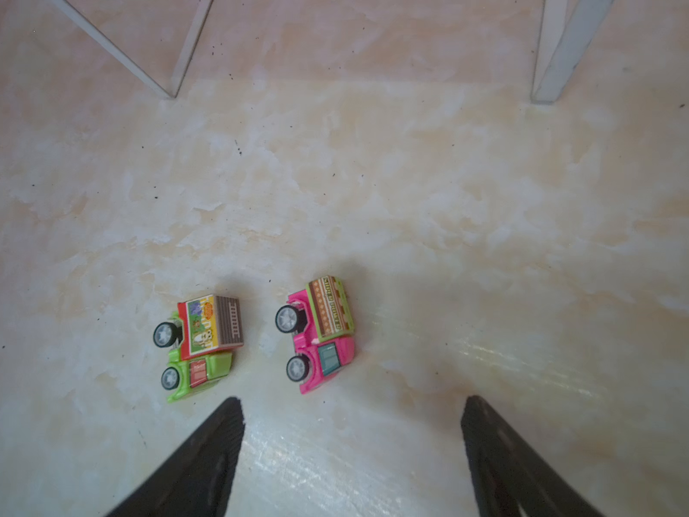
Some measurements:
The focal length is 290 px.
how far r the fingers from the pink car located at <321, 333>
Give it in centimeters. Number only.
5.2
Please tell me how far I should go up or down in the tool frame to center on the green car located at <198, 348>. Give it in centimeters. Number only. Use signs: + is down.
3.1
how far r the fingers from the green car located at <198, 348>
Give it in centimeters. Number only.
10.6
